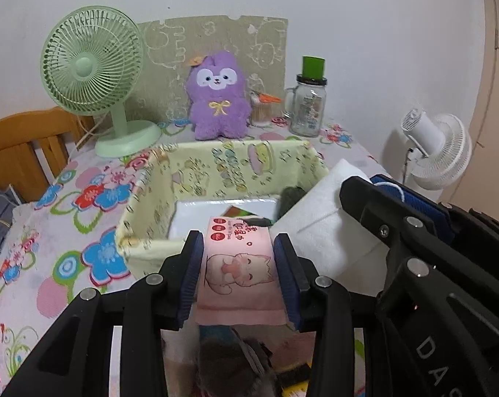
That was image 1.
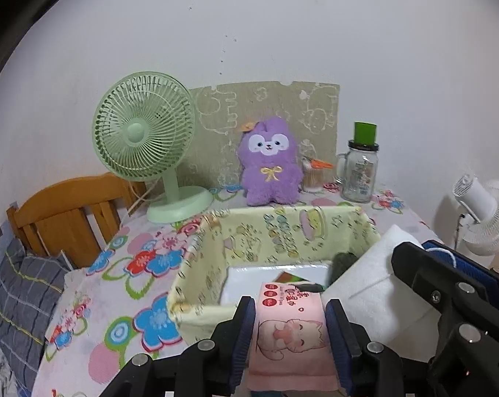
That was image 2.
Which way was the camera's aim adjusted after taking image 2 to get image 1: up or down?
down
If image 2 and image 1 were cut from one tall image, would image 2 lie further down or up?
up
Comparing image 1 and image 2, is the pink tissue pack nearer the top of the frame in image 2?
no
